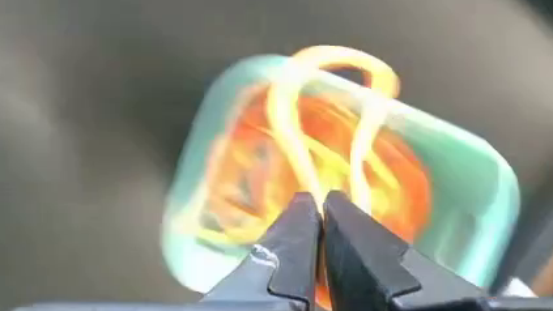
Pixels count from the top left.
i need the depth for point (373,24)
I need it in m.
0.25 m

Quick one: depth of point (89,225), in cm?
23 cm

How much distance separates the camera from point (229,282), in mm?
64 mm

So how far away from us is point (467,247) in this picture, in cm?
23 cm

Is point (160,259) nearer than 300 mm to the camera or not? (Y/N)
Y

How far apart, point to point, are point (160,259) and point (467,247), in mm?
170 mm

